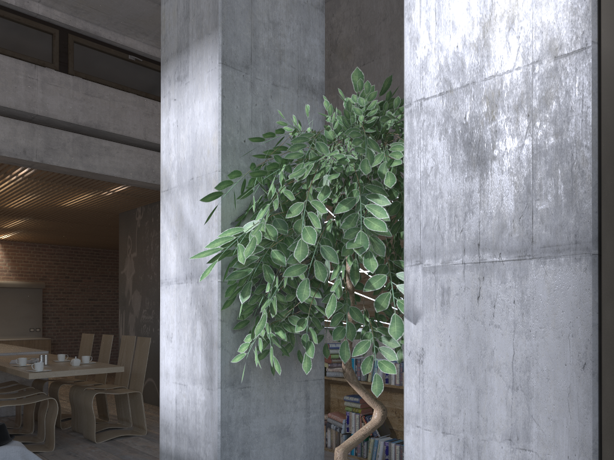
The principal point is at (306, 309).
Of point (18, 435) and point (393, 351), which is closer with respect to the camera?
point (393, 351)

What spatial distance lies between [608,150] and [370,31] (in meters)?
5.50

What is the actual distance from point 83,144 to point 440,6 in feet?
20.8

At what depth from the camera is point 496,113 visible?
3.40 feet

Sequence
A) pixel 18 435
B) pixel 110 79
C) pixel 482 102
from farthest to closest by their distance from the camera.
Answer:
pixel 110 79 → pixel 18 435 → pixel 482 102

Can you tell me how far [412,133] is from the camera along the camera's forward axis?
46.5 inches

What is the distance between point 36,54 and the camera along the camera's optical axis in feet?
20.5

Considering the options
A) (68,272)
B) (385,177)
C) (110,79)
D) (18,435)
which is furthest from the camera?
(68,272)

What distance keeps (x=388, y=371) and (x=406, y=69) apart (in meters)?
0.71

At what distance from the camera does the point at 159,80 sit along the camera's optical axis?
734 cm

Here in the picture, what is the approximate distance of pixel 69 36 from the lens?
648cm

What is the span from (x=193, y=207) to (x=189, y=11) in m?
0.71

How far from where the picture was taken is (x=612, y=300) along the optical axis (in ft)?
2.90

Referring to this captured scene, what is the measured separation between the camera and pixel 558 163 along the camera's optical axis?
95 cm

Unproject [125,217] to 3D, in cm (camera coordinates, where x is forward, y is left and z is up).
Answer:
(925, 320, 161)

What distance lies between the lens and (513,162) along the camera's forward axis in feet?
3.32

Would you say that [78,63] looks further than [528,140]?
Yes

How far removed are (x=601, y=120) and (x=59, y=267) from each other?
1473 centimetres

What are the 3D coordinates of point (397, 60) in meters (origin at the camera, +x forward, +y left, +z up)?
(5.41, -0.93, 2.56)

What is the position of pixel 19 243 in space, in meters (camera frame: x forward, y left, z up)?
(13.18, 7.21, 1.65)

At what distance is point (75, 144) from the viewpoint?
21.1ft

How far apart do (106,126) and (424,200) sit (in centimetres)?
657
